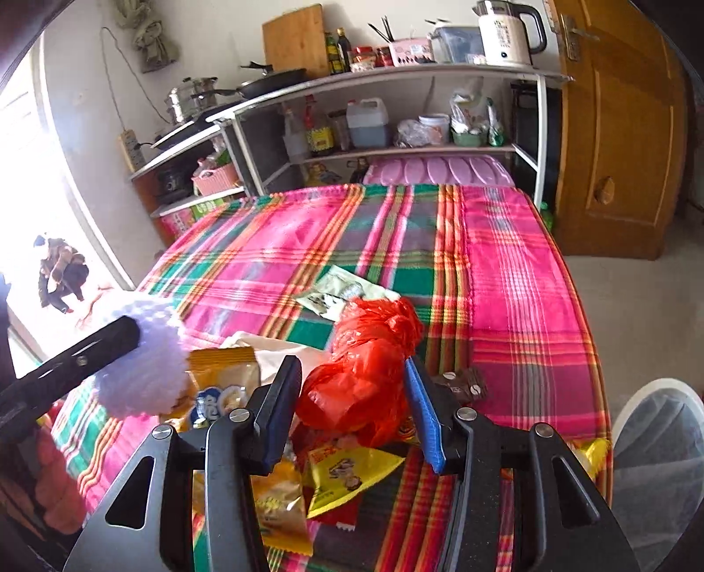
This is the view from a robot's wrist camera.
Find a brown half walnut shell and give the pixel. I can't answer that: there isn't a brown half walnut shell in the photo.
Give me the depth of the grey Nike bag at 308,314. No grey Nike bag in view, so I can't say.
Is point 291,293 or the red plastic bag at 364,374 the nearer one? the red plastic bag at 364,374
